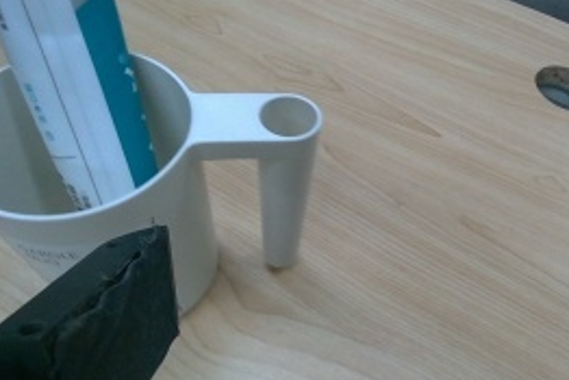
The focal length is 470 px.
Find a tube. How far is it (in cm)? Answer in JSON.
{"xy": [64, 74], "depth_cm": 15.0}
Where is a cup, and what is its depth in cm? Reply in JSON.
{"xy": [181, 229], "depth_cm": 16.4}
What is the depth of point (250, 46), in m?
0.33
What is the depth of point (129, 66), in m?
0.16
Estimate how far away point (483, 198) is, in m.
0.28
